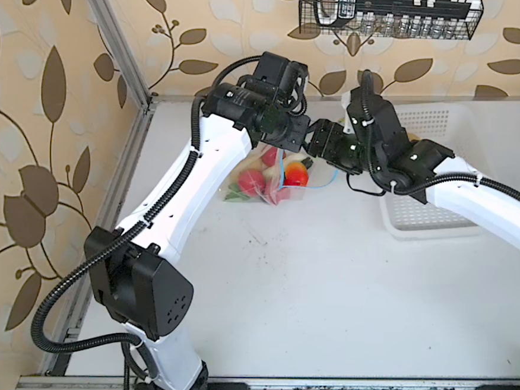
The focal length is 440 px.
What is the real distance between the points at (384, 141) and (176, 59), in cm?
75.7
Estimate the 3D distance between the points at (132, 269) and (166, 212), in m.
0.066
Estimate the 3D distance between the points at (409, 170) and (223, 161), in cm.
25.2
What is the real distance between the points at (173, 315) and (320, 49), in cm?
79.4
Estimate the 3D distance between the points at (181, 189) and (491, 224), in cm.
37.2
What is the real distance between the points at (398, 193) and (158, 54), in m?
0.830
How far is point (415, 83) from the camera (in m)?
1.219
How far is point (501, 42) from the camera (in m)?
1.116
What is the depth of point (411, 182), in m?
0.599
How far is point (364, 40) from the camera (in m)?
1.117
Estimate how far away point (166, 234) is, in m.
0.460
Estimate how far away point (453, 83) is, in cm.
121.9
